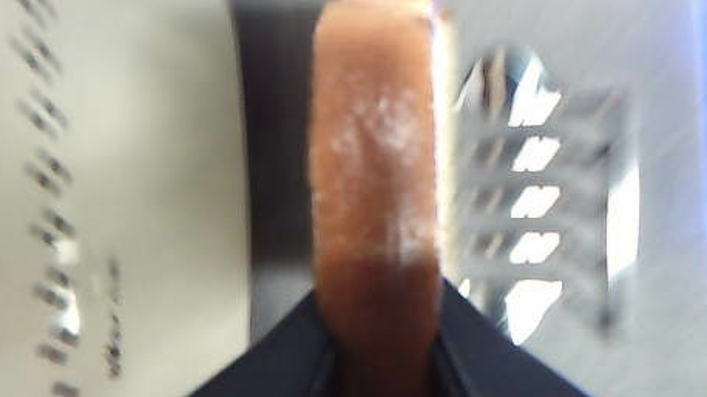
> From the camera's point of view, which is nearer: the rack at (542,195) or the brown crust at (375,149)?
brown crust
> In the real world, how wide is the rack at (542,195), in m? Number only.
0.072
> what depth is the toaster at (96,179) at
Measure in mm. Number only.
187
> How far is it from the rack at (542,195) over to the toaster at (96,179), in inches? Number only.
6.8
